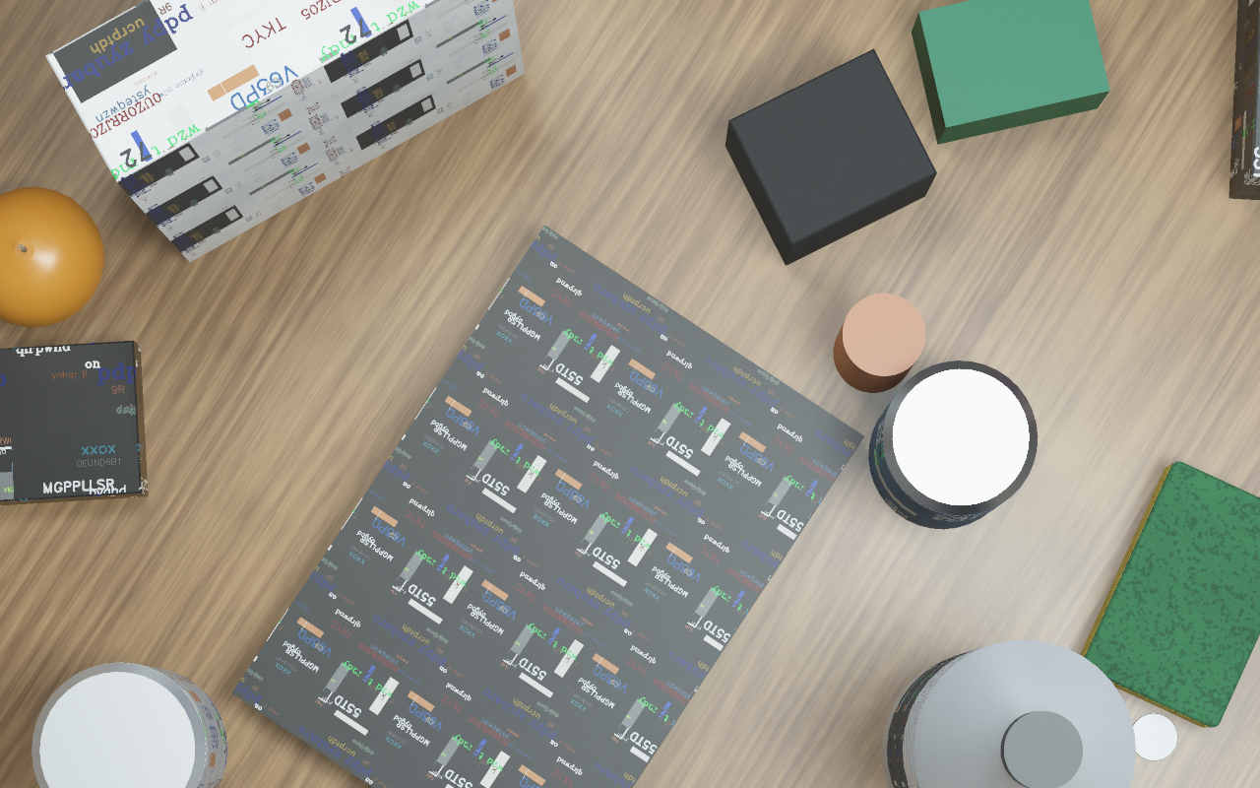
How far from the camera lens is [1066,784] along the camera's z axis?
1.695 metres

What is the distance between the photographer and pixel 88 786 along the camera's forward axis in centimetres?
186.7

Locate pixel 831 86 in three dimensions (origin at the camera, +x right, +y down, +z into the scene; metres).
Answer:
(0.088, -0.134, 1.919)

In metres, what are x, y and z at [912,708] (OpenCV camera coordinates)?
(0.117, 0.130, 1.819)

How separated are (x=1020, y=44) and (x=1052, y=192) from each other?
0.271 ft

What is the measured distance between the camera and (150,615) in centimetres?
198.3

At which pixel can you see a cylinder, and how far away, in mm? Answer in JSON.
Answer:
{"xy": [879, 343], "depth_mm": 1903}

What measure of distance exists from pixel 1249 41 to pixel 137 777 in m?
0.586

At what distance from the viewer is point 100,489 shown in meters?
1.960

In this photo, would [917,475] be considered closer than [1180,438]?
Yes

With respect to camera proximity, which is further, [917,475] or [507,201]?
[507,201]

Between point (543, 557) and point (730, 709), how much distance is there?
0.368 feet

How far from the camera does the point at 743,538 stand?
195.2 cm

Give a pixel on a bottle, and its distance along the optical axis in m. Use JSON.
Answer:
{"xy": [1010, 723], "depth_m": 1.685}

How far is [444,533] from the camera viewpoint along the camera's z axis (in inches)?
76.89

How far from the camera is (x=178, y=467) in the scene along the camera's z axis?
1988 mm

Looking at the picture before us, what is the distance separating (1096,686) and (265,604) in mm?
428

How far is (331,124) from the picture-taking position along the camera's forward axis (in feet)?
6.081
